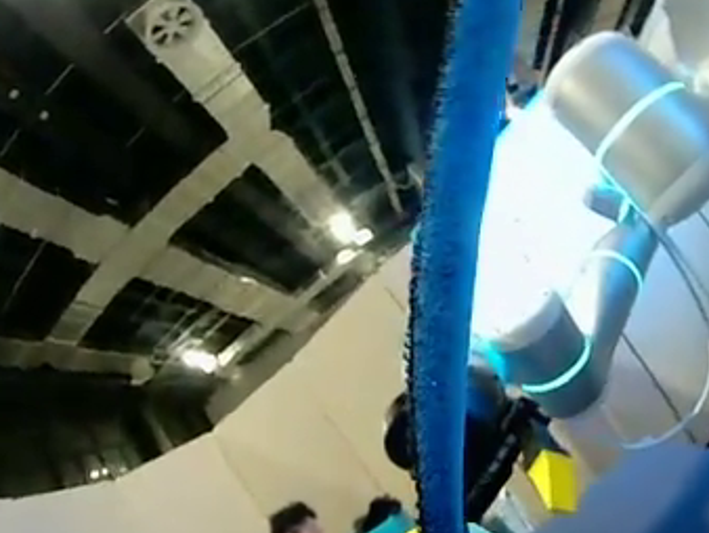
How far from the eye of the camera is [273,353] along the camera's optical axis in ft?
21.948

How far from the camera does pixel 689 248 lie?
1.837 meters

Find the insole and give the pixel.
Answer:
(456, 263)

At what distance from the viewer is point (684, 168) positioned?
0.925 ft

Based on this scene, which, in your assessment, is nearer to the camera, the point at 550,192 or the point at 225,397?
the point at 550,192

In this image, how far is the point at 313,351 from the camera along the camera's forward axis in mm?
2532

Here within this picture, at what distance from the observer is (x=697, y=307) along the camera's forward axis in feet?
5.744

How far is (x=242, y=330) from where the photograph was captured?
6.472 meters

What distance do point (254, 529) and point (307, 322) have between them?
4317 millimetres

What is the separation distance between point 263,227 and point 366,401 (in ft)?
12.243

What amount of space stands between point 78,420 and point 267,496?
4.059m

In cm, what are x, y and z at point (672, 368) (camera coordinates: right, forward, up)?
(156.8, 175.3, -45.4)

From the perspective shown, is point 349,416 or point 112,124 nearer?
point 349,416

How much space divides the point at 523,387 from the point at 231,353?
6.412 m

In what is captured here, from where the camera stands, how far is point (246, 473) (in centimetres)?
259.4

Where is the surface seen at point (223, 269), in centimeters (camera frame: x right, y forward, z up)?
(-165.2, 543.7, 1.2)

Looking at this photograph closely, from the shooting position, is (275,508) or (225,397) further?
(225,397)

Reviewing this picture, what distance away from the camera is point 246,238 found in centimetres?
559.0
